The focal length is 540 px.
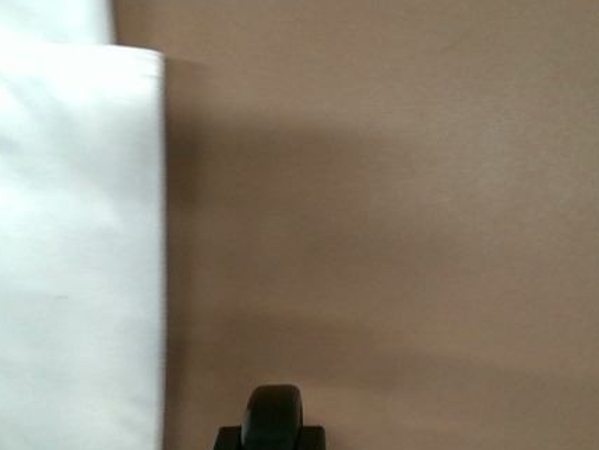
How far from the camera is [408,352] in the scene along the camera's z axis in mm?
257

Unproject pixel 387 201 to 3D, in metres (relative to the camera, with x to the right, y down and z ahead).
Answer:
(0.041, -0.011, 0.254)

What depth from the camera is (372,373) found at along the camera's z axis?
0.850 feet

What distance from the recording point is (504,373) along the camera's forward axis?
252 mm

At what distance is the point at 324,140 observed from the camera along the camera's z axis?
9.93 inches

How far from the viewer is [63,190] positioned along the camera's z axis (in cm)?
24.2

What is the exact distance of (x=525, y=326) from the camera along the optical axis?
250mm

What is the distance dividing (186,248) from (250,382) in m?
0.072

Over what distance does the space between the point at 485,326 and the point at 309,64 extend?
5.76 inches

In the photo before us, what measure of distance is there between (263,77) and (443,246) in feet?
0.373

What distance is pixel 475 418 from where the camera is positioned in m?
0.255

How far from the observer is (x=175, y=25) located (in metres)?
0.247

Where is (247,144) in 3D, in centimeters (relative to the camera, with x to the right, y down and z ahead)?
(-2.4, -3.7, 25.2)

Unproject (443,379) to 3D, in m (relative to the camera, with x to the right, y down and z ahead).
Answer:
(0.070, 0.075, 0.256)

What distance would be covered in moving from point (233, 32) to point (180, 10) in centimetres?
2.5

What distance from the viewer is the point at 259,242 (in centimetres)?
25.6

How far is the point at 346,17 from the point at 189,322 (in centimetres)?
15.8

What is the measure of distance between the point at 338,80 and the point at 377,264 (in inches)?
3.42
